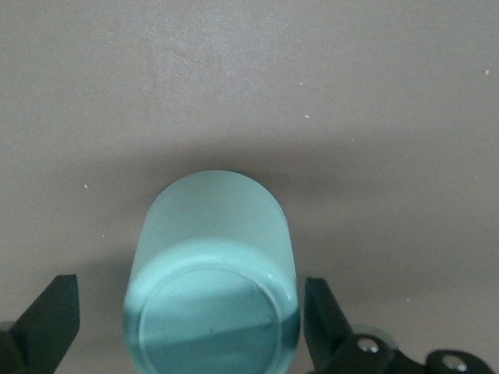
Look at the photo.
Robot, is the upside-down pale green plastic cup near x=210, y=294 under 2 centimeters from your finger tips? No
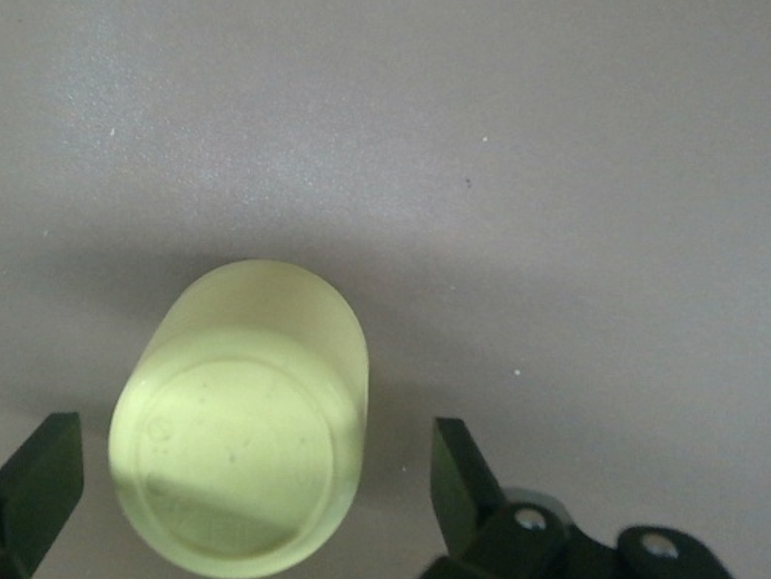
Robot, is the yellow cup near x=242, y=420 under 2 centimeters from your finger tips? No
